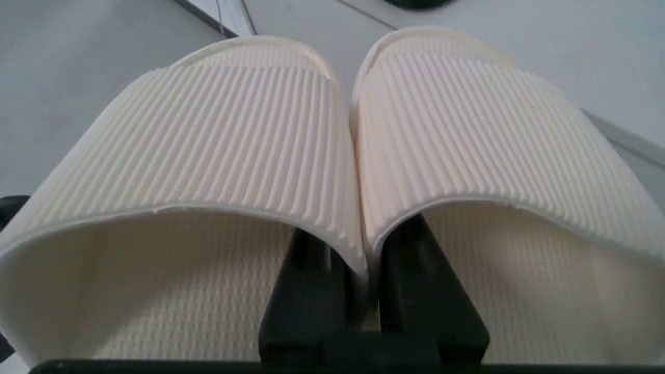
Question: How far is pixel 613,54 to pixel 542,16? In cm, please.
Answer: Approximately 7 centimetres.

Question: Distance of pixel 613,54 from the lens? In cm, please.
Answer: About 30 centimetres.

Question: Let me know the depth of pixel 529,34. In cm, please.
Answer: Roughly 32 centimetres from the viewpoint.

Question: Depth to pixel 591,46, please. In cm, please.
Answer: Estimated at 30 centimetres.

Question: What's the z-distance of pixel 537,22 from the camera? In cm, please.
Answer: 32 centimetres from the camera.

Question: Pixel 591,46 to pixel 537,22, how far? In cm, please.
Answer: Somewhere around 5 centimetres.

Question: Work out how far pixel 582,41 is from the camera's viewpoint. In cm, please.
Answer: The depth is 31 centimetres.

